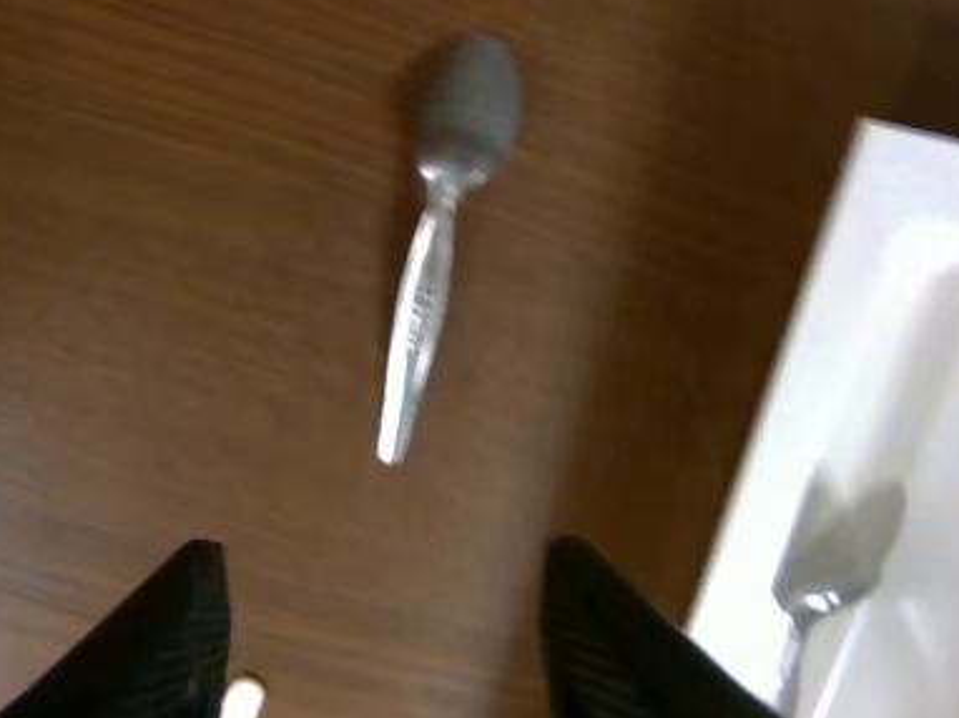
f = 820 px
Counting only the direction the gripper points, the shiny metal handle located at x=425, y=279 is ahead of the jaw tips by 14.6 cm.
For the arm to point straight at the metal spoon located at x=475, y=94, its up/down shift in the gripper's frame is 2.3 cm up.
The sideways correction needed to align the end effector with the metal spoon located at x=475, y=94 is 2.3 cm right.
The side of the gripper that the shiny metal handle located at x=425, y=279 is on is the right.
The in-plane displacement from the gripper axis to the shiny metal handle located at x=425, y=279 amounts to 1.0 cm right and 3.0 cm down.
